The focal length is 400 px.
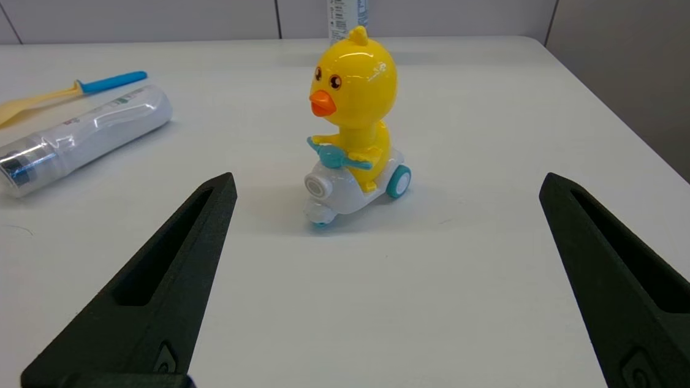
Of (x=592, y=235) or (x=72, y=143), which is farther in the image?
(x=72, y=143)

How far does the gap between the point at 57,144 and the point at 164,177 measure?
81 mm

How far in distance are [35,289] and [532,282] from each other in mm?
305

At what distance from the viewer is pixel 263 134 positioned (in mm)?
383

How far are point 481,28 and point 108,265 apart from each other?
0.562 m

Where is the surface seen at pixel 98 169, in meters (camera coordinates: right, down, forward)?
(-0.216, -0.021, 0.348)

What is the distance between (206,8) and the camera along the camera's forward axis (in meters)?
0.588

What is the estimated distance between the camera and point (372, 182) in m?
0.266

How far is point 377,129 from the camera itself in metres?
0.262

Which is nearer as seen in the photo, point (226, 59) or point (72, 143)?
point (72, 143)

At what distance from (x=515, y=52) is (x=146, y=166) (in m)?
0.469

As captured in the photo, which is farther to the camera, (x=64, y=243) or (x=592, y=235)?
(x=64, y=243)

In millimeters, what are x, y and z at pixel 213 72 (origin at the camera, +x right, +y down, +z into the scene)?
(-169, -157, 515)

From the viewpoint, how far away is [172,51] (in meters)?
0.586

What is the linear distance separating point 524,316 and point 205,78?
17.72 inches

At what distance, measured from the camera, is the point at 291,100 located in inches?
17.25

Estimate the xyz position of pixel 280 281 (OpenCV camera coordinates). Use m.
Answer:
(-0.039, 0.053, 0.242)

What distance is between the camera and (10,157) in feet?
0.965

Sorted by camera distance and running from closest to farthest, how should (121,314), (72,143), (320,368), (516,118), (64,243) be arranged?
(121,314) → (320,368) → (64,243) → (72,143) → (516,118)

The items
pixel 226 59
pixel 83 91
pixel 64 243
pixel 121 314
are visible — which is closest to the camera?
pixel 121 314

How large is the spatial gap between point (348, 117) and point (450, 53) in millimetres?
364

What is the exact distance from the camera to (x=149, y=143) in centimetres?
38.1

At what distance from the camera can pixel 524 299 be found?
0.224 m
